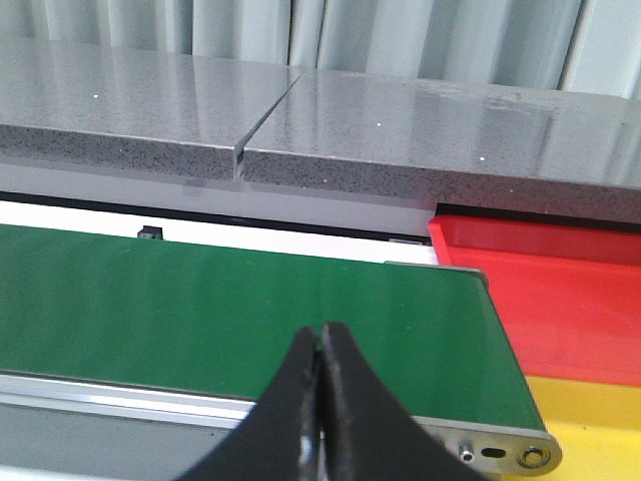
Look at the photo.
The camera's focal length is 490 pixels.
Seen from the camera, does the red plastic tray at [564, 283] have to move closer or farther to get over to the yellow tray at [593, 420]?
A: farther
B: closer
B
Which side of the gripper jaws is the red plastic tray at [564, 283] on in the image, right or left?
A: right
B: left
A
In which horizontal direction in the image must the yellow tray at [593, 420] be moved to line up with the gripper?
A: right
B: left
B
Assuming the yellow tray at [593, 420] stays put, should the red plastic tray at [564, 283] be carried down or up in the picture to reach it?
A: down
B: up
A
